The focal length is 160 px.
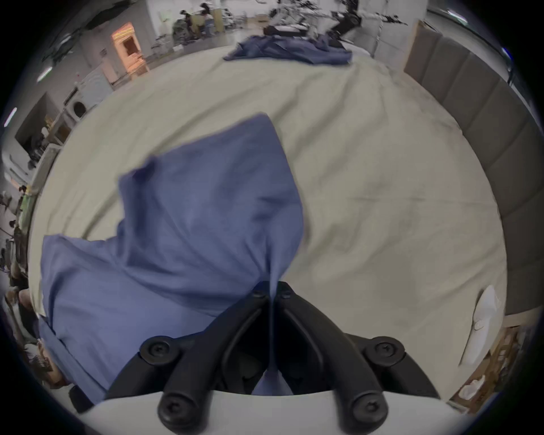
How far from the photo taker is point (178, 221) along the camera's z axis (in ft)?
0.40

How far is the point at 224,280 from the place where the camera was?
0.11 meters

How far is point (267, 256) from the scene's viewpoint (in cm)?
10.9

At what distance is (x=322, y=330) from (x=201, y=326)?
9.2 cm

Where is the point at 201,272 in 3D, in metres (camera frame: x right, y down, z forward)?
(-0.054, 0.042, 0.112)

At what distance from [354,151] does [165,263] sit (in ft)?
0.70

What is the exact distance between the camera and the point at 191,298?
0.11m

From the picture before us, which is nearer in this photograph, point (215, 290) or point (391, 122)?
point (215, 290)

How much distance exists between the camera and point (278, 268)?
106mm

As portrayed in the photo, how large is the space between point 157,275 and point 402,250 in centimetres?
21.7

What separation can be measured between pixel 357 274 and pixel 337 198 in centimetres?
6.5

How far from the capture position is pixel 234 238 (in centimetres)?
11.5

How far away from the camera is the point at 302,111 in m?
0.17

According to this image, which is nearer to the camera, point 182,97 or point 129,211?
point 129,211

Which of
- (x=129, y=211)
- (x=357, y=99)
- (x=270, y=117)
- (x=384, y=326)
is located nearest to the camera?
(x=384, y=326)

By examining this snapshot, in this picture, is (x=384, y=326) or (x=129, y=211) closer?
(x=384, y=326)

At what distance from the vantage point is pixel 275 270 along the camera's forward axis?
0.344ft

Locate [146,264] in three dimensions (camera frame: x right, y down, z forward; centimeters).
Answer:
(-11.2, 4.2, 11.2)

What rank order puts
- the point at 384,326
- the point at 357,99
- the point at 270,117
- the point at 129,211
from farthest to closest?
the point at 357,99, the point at 270,117, the point at 129,211, the point at 384,326

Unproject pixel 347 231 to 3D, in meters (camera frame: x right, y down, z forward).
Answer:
(0.061, 0.011, 0.121)

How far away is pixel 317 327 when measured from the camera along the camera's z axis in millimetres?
64

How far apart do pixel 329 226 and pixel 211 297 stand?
0.347 ft

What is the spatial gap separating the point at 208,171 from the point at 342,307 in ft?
0.51
